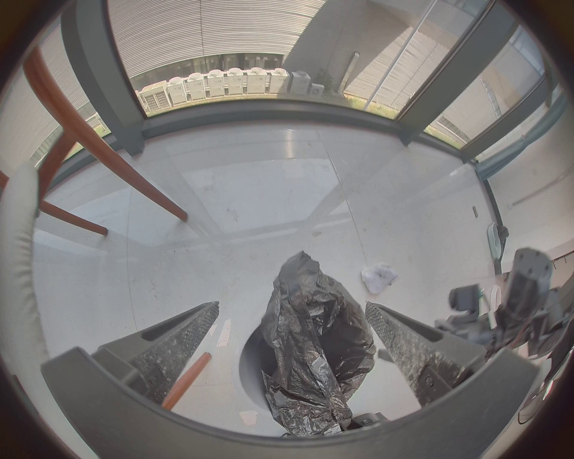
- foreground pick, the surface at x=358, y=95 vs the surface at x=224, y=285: the surface at x=224, y=285
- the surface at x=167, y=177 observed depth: 44.3 cm
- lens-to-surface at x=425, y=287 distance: 54.7 cm
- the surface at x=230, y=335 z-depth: 37.5 cm
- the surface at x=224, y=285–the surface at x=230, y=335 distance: 14.6 cm
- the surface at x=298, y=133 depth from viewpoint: 59.2 cm
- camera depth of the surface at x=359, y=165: 61.8 cm
